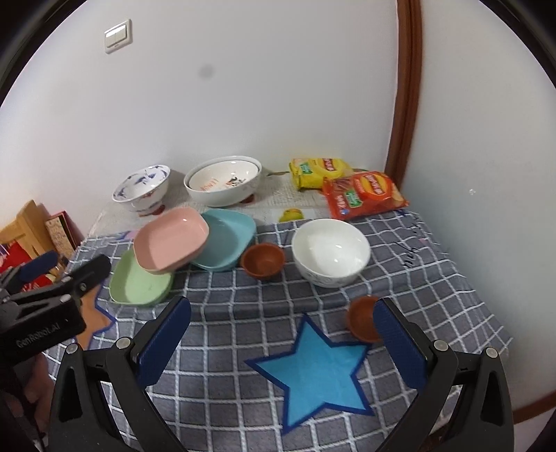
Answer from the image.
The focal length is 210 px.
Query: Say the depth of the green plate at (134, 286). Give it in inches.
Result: 13.0 inches
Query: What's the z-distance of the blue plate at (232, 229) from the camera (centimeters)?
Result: 42.7 centimeters
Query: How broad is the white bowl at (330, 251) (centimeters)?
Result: 12.2 centimeters
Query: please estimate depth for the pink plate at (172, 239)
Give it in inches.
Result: 14.8 inches
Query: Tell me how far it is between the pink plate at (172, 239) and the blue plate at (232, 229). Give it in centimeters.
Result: 12.3 centimeters
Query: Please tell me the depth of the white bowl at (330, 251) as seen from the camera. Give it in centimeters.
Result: 36.3 centimeters
